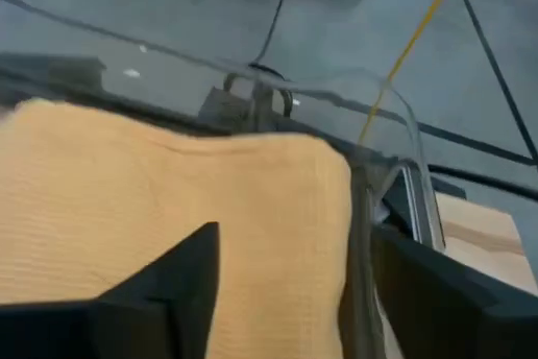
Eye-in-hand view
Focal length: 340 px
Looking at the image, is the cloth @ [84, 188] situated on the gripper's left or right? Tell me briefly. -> From the hand's current position, the cloth @ [84, 188] is to the left.
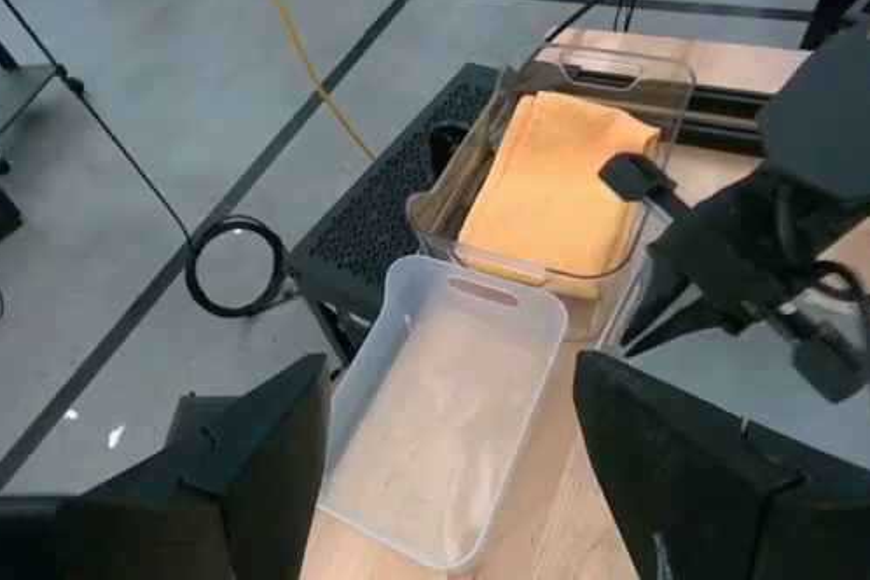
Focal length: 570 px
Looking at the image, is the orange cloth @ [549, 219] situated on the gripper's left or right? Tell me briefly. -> From the hand's current position, the orange cloth @ [549, 219] is to the right.
